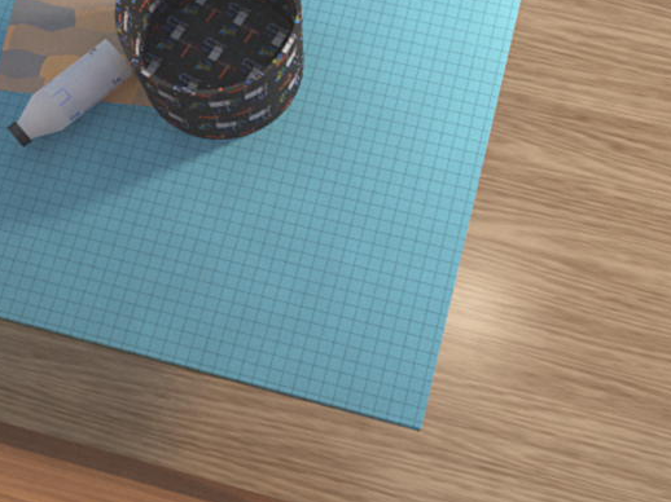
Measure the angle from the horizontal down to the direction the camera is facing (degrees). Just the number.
74
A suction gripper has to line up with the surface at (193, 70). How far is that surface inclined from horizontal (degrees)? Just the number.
0
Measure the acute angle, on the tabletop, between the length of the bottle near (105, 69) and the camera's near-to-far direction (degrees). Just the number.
48
